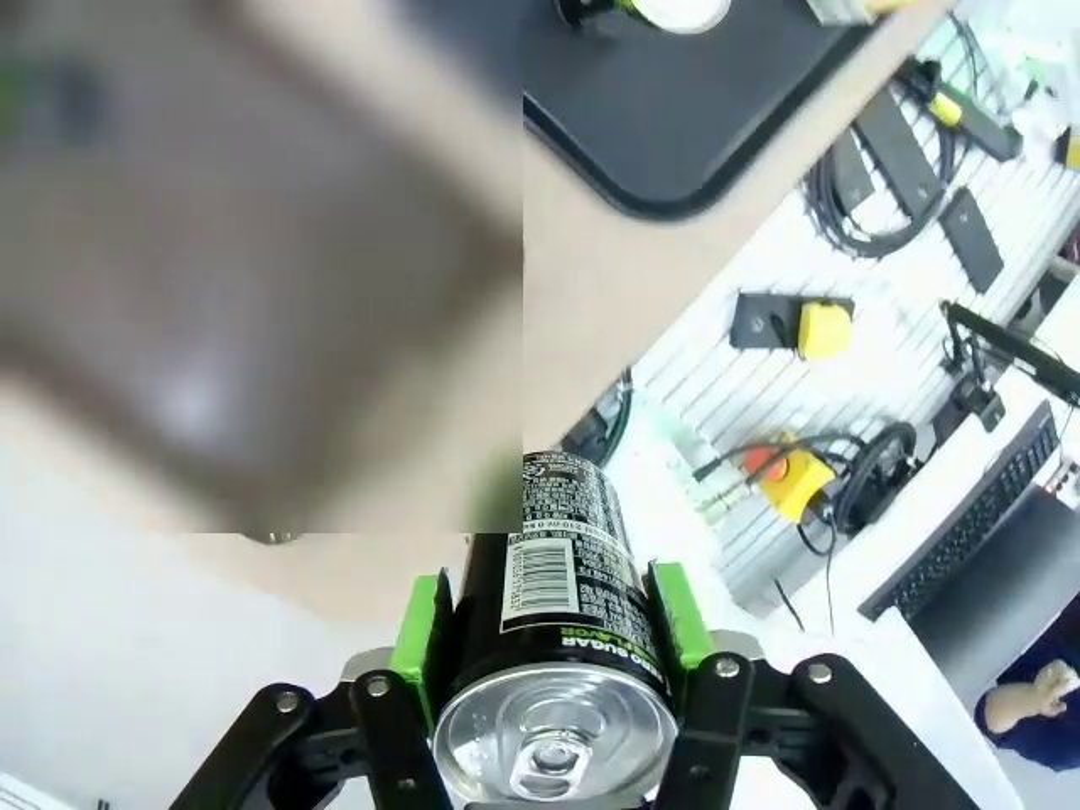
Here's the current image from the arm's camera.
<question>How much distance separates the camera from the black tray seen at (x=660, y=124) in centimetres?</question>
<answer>34.9 cm.</answer>
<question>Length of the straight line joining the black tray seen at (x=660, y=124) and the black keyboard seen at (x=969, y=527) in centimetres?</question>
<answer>84.1 cm.</answer>
